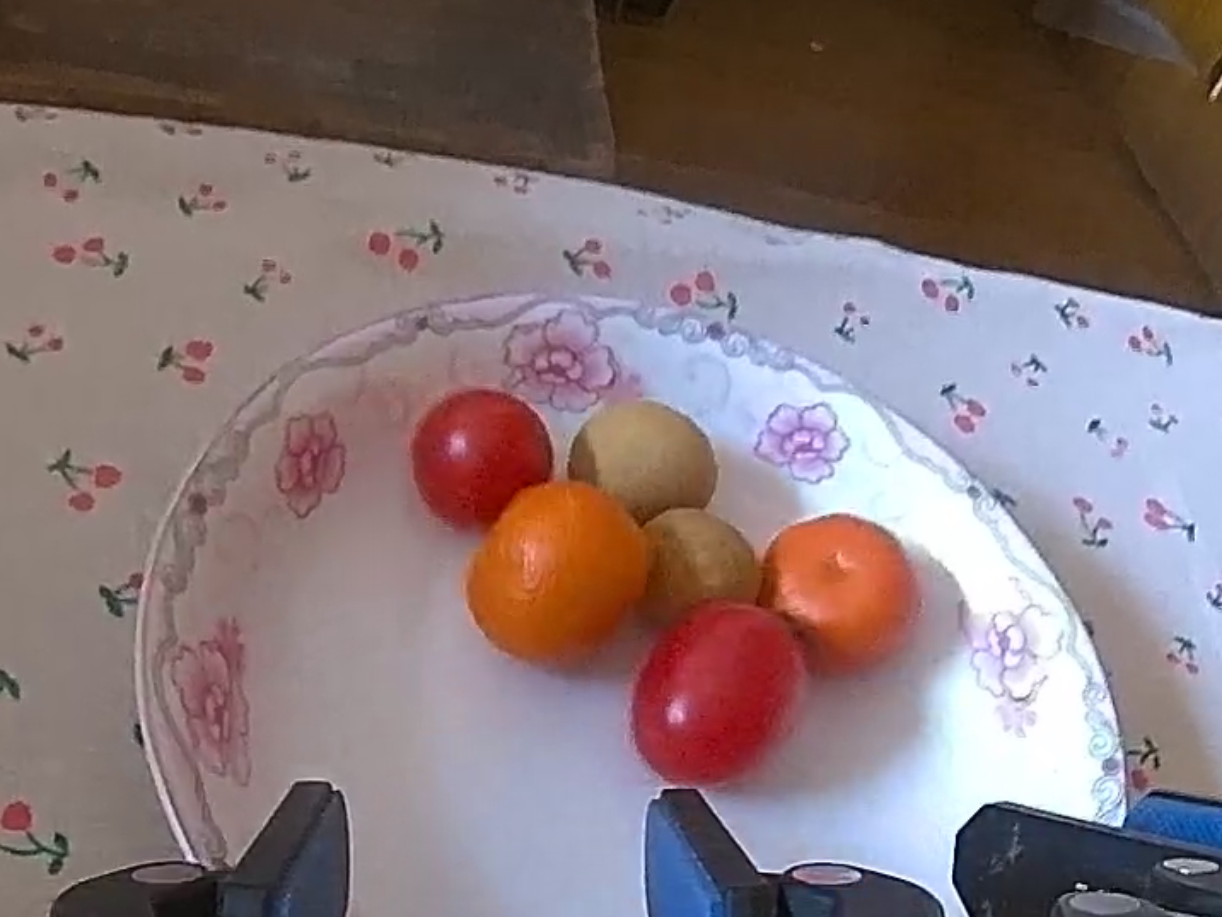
Is the oval red tomato near x=719, y=694 less wide than 9 centimetres? Answer yes or no. Yes.
Taking the small tomato near x=480, y=455 as the fixed target, in which direction, right or left, must the oval red tomato near x=719, y=694 travel within the frame? Left.
Within the camera frame, is the small tomato near x=480, y=455 situated up or down from the oval red tomato near x=719, y=694? Up.
